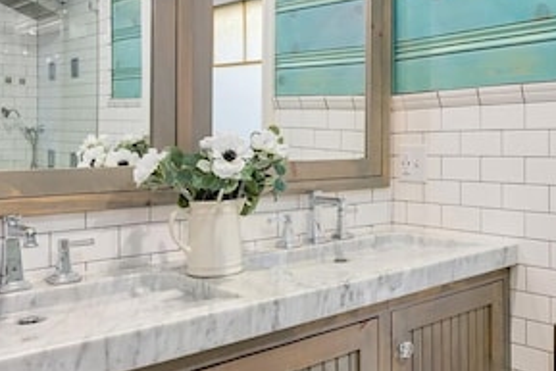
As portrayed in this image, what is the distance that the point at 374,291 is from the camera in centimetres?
151

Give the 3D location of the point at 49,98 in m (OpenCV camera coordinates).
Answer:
(-0.53, -0.21, 1.62)

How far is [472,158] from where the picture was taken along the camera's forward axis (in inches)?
78.8

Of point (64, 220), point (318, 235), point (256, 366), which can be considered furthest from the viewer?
point (318, 235)

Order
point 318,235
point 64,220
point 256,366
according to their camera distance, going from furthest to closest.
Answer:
1. point 318,235
2. point 64,220
3. point 256,366

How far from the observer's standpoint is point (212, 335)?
49.8 inches

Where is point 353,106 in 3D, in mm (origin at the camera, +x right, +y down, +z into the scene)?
(261, -271, 2170)

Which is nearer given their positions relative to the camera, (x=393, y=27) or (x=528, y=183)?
(x=528, y=183)

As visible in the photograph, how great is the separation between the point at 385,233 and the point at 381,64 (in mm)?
596

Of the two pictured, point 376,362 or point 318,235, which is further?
point 318,235

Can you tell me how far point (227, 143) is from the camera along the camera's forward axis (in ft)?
5.21

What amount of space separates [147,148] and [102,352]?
0.68m

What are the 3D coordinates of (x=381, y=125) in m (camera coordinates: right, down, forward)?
(0.37, -0.21, 2.23)

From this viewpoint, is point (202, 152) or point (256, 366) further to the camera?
point (202, 152)

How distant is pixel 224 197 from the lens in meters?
1.62

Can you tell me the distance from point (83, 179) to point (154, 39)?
0.40m

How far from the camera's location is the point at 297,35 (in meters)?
2.09

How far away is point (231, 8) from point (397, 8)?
0.66 m

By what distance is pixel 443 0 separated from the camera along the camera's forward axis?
6.72ft

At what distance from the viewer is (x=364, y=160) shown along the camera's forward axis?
2196mm

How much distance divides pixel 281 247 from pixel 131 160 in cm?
53

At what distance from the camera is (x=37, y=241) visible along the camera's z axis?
1587mm

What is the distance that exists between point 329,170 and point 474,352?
2.38ft
